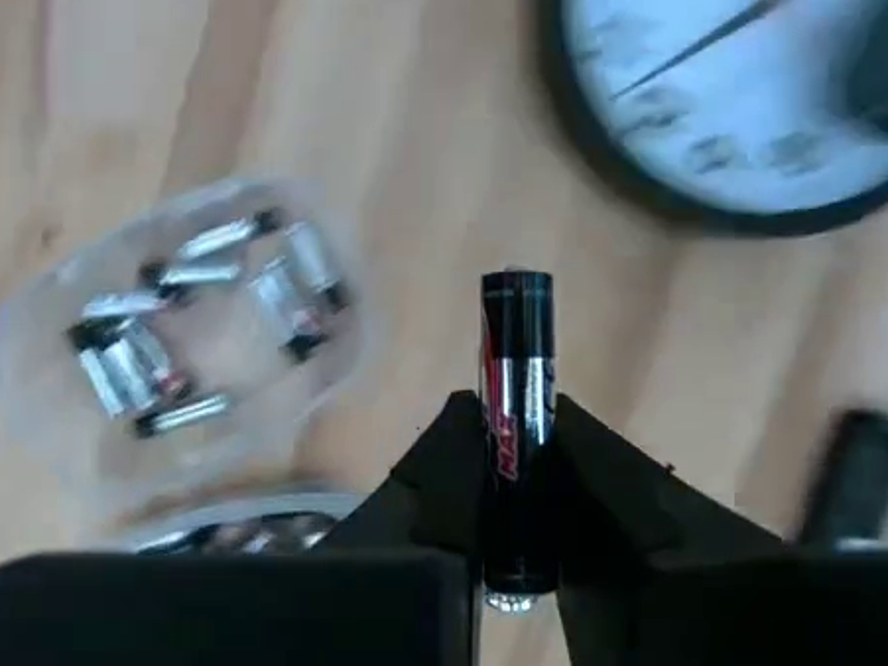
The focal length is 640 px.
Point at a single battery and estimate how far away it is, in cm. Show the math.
Location: (514, 379)
Opposite edges: (516, 270), (520, 609)
Size in pixels = sqrt((520 - 516)^2 + (609 - 270)^2) = 339 px
True size: about 5.0 cm
Distance = focal length * true size / size in pixels = 640 * 5.0 / 339 = 9.4 cm
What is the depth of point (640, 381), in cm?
33.6
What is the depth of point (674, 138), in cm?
28.3
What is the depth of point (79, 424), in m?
0.314
